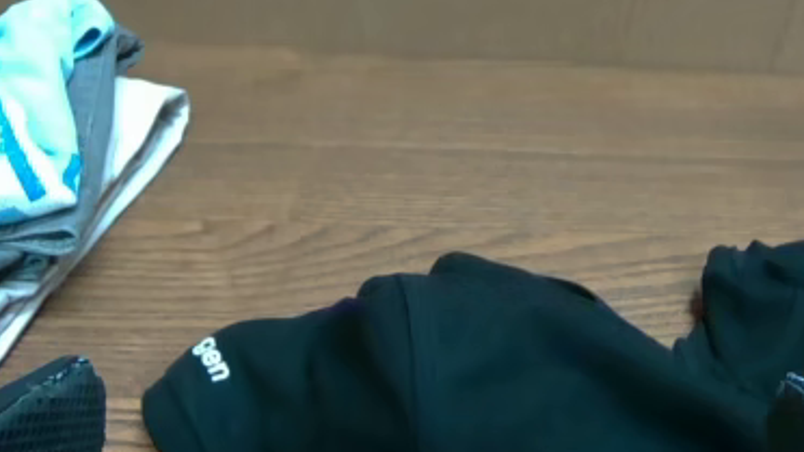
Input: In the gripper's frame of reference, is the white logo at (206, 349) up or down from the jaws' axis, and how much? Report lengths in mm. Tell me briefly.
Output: It's 122mm down in the gripper's frame.
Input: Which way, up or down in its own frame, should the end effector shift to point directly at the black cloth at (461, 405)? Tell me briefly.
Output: Move the gripper down.
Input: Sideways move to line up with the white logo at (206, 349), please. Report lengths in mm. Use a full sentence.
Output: Centering the tool tip on the white logo at (206, 349) calls for a sideways translation of 93mm to the left.
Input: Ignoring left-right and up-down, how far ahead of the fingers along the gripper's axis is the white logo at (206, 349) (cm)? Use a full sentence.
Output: In the gripper's forward direction, the gap from the tips to the white logo at (206, 349) measures 14.4cm.
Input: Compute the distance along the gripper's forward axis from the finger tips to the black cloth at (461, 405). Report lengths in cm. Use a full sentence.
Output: Projected onto the approach axis, the distance from the fingertips to the black cloth at (461, 405) comes to 8.6cm.
